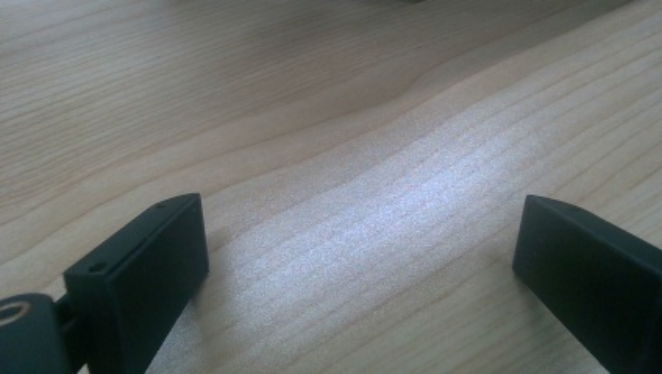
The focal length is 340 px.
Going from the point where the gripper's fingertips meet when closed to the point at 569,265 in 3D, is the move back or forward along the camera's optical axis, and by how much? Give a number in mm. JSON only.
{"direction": "back", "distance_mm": 31}

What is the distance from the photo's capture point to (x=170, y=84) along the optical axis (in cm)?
18.6

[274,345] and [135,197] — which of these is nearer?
[274,345]

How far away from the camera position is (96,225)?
14.6cm

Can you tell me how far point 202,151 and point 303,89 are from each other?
0.06m

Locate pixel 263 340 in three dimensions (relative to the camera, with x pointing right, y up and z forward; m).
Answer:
(-0.024, -0.056, 0.122)

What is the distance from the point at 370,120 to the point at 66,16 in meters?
0.21

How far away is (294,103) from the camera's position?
17.7 centimetres

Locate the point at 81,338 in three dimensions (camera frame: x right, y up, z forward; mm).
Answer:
(-46, -28, 62)

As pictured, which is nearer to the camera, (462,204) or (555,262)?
(555,262)

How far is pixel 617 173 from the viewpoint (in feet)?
0.51

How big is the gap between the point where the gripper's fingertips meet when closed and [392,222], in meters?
0.04

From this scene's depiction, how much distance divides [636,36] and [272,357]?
0.863ft

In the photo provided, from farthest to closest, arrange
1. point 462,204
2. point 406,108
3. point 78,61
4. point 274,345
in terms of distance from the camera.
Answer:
point 78,61, point 406,108, point 462,204, point 274,345

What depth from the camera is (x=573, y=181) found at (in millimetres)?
152

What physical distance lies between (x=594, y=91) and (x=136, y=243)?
22.1 centimetres

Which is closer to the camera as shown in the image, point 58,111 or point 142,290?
point 142,290

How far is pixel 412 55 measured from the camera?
0.19 m

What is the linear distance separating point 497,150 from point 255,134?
117mm

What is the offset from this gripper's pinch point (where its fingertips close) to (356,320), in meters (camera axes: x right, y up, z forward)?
(-0.001, -0.043, 0.012)

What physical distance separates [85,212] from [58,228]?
1.2 cm

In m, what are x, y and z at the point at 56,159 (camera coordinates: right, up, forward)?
(-0.132, 0.013, 0.163)

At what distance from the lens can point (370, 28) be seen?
20.6 cm

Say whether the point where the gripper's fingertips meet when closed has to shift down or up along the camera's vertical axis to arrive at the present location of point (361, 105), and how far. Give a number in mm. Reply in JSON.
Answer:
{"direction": "up", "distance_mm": 49}

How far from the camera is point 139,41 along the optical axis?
0.20m

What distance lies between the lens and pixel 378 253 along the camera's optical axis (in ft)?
0.45

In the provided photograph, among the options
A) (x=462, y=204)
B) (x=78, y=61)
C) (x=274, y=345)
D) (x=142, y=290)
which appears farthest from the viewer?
(x=78, y=61)
